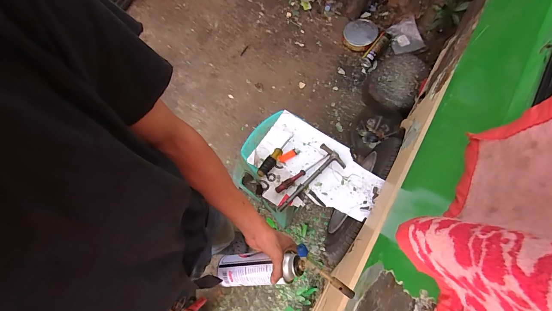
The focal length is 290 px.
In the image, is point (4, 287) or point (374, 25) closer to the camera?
point (4, 287)

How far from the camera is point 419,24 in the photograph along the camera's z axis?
1.473 metres

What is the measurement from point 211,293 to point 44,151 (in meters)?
1.175

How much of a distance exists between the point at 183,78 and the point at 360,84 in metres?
0.937

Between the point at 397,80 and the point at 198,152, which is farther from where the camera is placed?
the point at 397,80

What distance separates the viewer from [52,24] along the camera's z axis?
21.0cm

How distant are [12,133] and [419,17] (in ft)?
5.716

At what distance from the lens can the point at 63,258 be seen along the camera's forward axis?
250 mm

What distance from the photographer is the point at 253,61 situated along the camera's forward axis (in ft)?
5.195

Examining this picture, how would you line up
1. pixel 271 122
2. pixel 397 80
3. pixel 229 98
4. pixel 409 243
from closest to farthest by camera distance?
pixel 409 243 < pixel 271 122 < pixel 397 80 < pixel 229 98

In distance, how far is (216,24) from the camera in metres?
1.636

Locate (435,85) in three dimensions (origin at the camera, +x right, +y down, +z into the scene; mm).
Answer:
(489, -215, 883)

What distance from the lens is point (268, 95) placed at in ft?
4.999

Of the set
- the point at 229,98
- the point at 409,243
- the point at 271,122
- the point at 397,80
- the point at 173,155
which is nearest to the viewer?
the point at 409,243

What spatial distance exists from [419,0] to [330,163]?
1.142 metres

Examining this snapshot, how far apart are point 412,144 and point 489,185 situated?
0.418m

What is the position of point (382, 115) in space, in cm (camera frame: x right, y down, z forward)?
(52.9, -19.9, 142.7)

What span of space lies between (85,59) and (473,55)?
1651mm

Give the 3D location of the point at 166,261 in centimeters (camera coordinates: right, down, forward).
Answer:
(-13.1, 12.7, 34.3)

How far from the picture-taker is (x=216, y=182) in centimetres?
47.0

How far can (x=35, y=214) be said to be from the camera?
22.2 centimetres

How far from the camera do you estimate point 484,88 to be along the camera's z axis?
1.396 metres

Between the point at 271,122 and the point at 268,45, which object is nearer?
the point at 271,122
